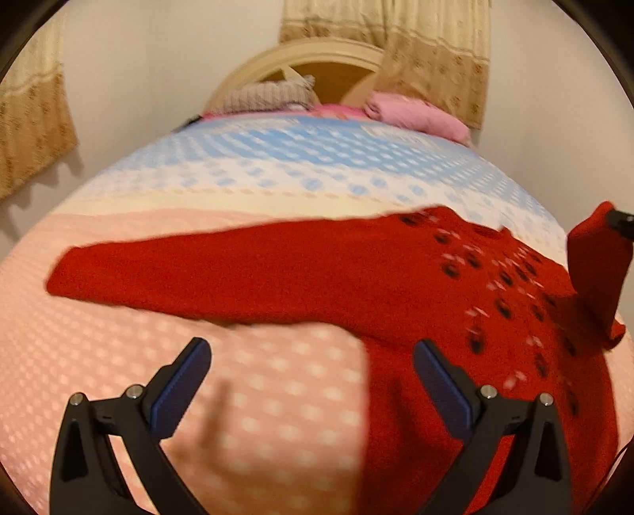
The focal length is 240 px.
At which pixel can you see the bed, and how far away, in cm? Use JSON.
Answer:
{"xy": [277, 166], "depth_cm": 42.4}

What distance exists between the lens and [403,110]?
0.97 meters

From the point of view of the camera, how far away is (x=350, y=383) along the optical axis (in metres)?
0.14

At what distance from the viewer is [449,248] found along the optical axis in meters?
0.26

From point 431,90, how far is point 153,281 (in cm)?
183.9

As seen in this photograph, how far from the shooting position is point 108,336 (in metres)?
0.16

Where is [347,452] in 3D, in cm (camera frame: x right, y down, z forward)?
(2.2, 10.3, 11.0)

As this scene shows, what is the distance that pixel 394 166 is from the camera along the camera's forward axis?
49.1 cm

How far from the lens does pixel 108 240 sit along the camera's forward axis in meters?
0.26

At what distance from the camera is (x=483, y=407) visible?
0.06m

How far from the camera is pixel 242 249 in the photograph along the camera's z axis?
23.9 cm

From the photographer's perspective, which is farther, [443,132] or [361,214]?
[443,132]

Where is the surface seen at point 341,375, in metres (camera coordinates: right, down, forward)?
(0.021, 0.067, 0.147)

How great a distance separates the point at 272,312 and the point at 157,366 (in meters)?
0.10

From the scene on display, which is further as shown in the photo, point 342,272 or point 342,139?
point 342,139

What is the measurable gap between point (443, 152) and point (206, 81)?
1712 mm

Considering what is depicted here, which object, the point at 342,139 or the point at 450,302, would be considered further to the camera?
the point at 342,139

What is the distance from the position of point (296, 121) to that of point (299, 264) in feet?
2.93
